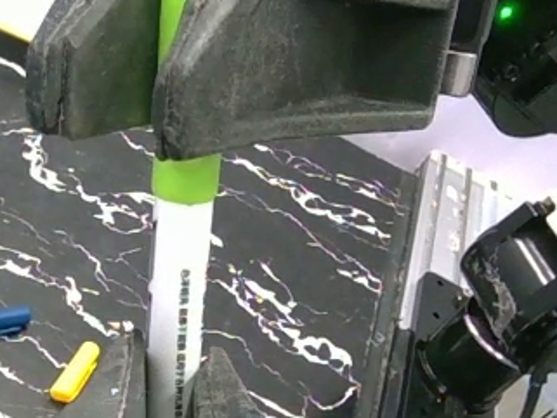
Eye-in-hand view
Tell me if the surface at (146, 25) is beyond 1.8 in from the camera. Yep.
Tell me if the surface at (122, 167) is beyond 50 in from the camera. Nope.
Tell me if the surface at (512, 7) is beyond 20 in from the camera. Nope.
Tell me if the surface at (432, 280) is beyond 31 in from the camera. Nope.
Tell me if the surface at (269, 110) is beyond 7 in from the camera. Nope.
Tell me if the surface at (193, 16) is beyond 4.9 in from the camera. Nope.
